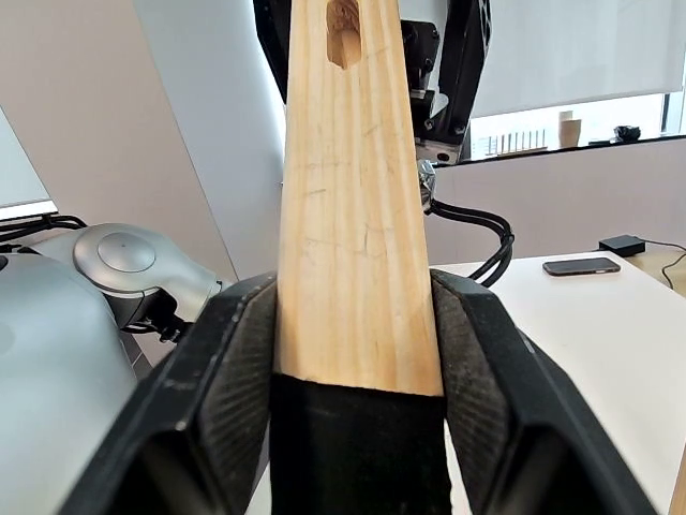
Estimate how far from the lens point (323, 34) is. 11.1 cm
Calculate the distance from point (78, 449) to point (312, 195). 25.6 cm
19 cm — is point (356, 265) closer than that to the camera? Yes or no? yes
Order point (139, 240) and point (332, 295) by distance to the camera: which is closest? point (332, 295)
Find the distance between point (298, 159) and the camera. 10.1 cm
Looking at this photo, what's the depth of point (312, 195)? 9.6 cm
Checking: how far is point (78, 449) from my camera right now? 21.8 cm
